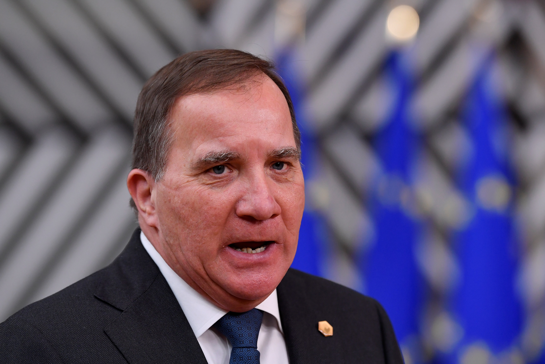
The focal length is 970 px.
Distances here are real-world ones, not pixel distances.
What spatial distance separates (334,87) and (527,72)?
6.23 ft

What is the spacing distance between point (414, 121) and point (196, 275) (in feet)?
18.2

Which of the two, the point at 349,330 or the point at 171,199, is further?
the point at 349,330

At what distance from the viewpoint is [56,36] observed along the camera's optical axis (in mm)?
7469

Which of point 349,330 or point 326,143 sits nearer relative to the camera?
point 349,330

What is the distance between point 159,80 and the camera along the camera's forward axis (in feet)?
9.99

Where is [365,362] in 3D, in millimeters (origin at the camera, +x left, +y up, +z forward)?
(-318, -617, 3324)

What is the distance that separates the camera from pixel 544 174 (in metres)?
9.19

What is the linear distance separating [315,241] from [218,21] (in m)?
2.01

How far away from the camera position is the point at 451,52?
9.09 meters

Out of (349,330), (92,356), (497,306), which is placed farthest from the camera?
(497,306)

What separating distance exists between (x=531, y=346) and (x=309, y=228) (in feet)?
8.47

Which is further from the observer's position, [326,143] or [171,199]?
[326,143]

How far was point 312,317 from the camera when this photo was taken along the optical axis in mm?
3398

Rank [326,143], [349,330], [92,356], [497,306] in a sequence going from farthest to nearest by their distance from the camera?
[326,143], [497,306], [349,330], [92,356]

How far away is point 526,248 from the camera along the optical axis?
8844mm

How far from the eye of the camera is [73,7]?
757 cm

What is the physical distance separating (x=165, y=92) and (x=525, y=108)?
6.70 m

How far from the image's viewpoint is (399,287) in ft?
25.0

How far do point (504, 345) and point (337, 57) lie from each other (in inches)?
122

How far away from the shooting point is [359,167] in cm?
875

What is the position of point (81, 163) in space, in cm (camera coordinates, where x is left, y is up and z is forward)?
(152, 15, 774)

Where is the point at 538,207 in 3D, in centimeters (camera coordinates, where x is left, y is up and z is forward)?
(-247, -23, 902)
